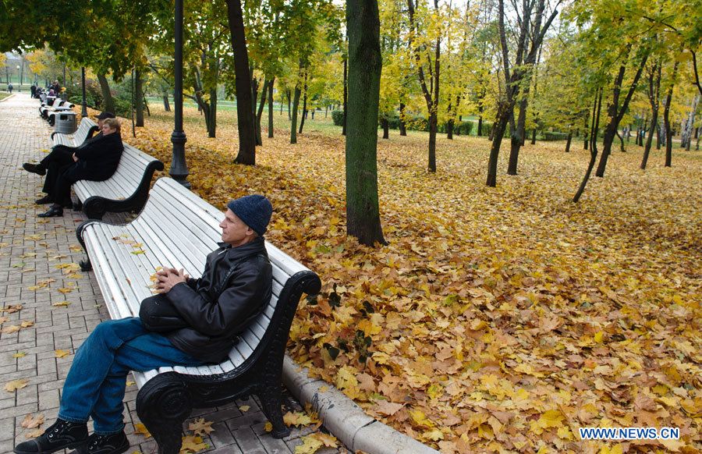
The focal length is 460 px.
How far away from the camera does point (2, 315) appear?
4.08 meters

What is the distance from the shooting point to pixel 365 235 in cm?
614

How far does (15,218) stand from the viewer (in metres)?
6.93

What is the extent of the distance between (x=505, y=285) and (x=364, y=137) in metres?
2.54

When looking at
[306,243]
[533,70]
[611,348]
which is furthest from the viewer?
[533,70]

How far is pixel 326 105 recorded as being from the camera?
1925 inches

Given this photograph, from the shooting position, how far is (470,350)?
392 centimetres

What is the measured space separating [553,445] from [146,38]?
12.1 metres

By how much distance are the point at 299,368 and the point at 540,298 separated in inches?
123

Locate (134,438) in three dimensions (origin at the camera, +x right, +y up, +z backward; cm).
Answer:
(-134, -131, -282)

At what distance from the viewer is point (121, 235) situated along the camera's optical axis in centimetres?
472

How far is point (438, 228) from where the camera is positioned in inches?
315

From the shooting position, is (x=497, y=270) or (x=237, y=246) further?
(x=497, y=270)

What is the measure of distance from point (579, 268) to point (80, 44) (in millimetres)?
10672

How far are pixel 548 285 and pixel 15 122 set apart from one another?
82.6 ft

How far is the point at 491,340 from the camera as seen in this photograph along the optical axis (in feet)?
13.5

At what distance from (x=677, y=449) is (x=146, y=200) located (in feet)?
19.3

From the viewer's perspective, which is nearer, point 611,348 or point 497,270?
point 611,348

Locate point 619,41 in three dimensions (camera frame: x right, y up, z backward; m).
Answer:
(5.40, 3.72, -9.16)

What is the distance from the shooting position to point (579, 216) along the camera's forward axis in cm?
1226

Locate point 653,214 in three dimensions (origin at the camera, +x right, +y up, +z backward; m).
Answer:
(8.70, 0.37, -13.12)

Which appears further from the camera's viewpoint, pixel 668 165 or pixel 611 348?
pixel 668 165

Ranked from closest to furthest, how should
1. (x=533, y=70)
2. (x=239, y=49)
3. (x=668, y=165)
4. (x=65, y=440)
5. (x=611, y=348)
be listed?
1. (x=65, y=440)
2. (x=611, y=348)
3. (x=239, y=49)
4. (x=533, y=70)
5. (x=668, y=165)
